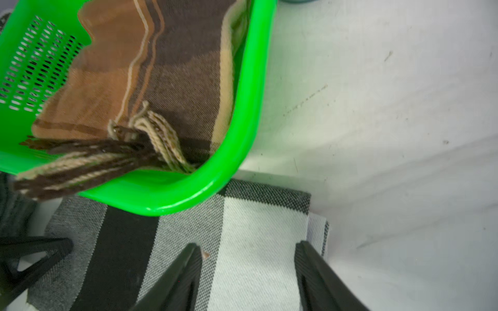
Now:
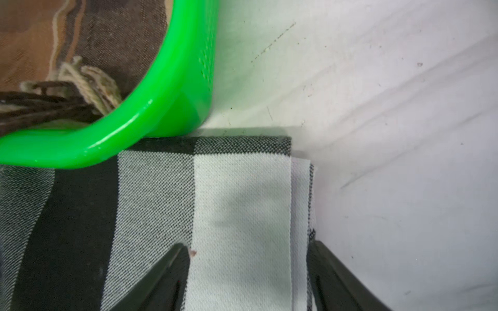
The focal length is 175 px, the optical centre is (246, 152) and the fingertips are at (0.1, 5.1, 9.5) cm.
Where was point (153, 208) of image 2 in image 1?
[186, 234]
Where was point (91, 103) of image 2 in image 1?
[158, 151]
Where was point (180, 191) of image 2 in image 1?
[210, 224]
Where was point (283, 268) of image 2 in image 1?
out of view
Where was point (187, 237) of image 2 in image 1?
[211, 266]
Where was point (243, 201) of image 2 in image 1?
[262, 245]
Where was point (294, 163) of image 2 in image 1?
[311, 220]
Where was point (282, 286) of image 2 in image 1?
out of view
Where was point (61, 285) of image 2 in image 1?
[107, 282]
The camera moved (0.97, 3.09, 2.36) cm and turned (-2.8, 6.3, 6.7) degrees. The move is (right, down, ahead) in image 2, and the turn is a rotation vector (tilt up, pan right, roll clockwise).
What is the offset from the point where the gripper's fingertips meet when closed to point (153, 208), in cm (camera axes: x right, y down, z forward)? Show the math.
In image 1: (186, 234)
Lens distortion: small, but non-square pixels can throw off triangulation
Estimated depth ≈ 14.0 cm
Right of the camera ≈ -7.5 cm
Down from the camera ≈ 4.2 cm
Offset = (right, down, depth) − fingertips = (-7.5, 4.2, 14.0) − (0.1, 5.1, 9.5) = (-7.6, -0.9, 4.5) cm
If I closed now, would that point be between the fingertips? no
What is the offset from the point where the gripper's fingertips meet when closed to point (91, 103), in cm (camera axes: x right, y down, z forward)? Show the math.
In image 1: (158, 151)
Lens distortion: small
With the camera's turn undone = (158, 151) rotated by (2.8, -6.3, -6.7) degrees = (132, 154)
Disparity in y = 154 − 103 = 51 px
Pixels from centre = 154 − 152 = 2 px
Depth = (focal length × move down − pixels from centre × move ahead) / disparity = (175 × 3.09 − 2 × 2.36) / 51 = (540.75 − 4.72) / 51 = 536.03 / 51 = 10.5 cm
Right of the camera = (x − centre x) × depth / focal length = (91 − 246) × 10.5 / 175 = -9.3 cm
Down from the camera = (y − centre y) × depth / focal length = (103 − 152) × 10.5 / 175 = -2.9 cm
Offset = (right, down, depth) − fingertips = (-9.3, -2.9, 10.5) − (0.1, 5.1, 9.5) = (-9.4, -8.0, 1.0) cm
If I closed now, would that point be between the fingertips? no
